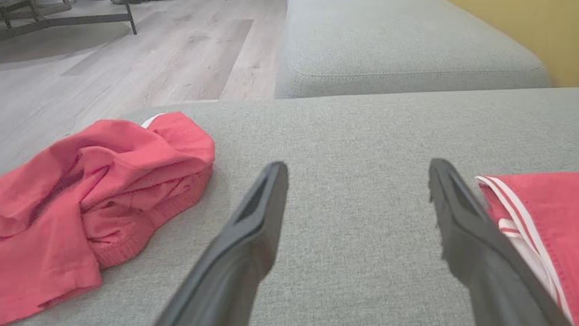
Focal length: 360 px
The distance between the lens and the spot at <69, 250> is 25.7 cm.
Comparing the spot at <531, 53> with the spot at <506, 310>, the nearer to the camera is the spot at <506, 310>.
The distance between the lens and the spot at <310, 302> is 23.0 cm.
